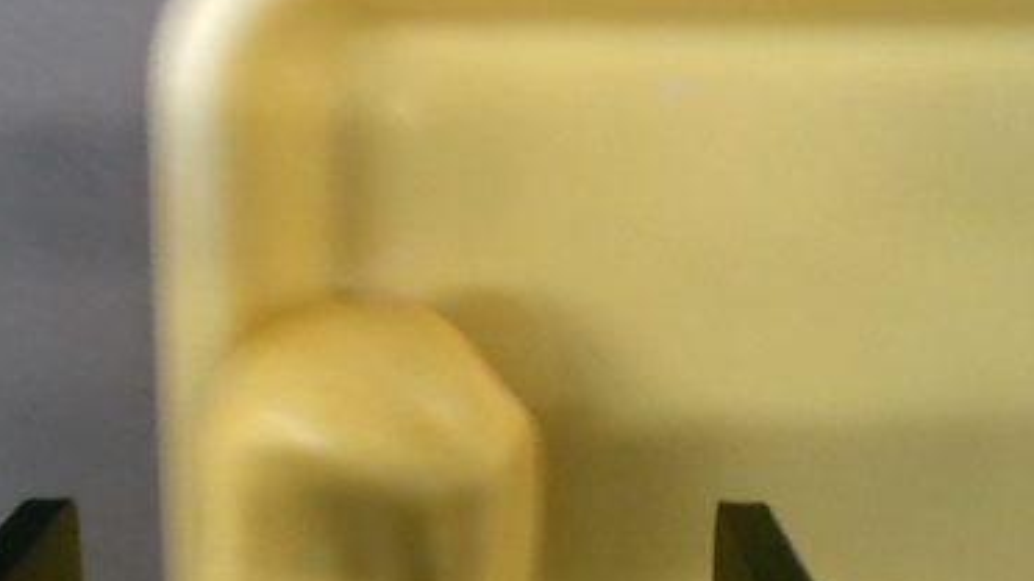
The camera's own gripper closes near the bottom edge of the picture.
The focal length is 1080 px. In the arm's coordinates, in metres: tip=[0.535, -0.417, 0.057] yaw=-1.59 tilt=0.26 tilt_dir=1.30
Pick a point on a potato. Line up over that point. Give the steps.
Potato: pixel (368, 554)
Spot straight below the gripper: (448, 511)
Error right in the picture: about -0.014 m
Error up in the picture: about -0.007 m
Picture right, in the arm's axes = (cos(yaw), sin(yaw)) = (cos(-1.59), sin(-1.59)) = (-0.019, -1.000)
Picture up, in the arm's axes = (-sin(yaw), cos(yaw)) = (1.000, -0.019)
Move = error right * picture right + error up * picture up = -0.014 * (-0.019, -1.000) + (-0.007) * (1.000, -0.019) = (-0.007, 0.014) m
Goal = tip + move = (0.535, -0.417) + (-0.007, 0.014) = (0.528, -0.403) m
Length of the move = sqrt((-0.007)^2 + 0.014^2) = 0.016 m
Lined up before moving (within 0.02 m)? 0.016 < 0.02, so yes
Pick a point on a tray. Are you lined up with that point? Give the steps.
Tray: pixel (821, 237)
Spot straight below the gripper: (448, 511)
Error right in the picture: about 0.065 m
Error up in the picture: about 0.045 m
Picture right, in the arm's axes = (cos(yaw), sin(yaw)) = (cos(-1.59), sin(-1.59)) = (-0.019, -1.000)
Picture up, in the arm's axes = (-sin(yaw), cos(yaw)) = (1.000, -0.019)
Move = error right * picture right + error up * picture up = 0.065 * (-0.019, -1.000) + 0.045 * (1.000, -0.019) = (0.044, -0.066) m
Goal = tip + move = (0.535, -0.417) + (0.044, -0.066) = (0.579, -0.483) m
Length of the move = sqrt(0.044^2 + (-0.066)^2) = 0.079 m
Lined up (within 0.02 m)? 0.079 >= 0.02, so no
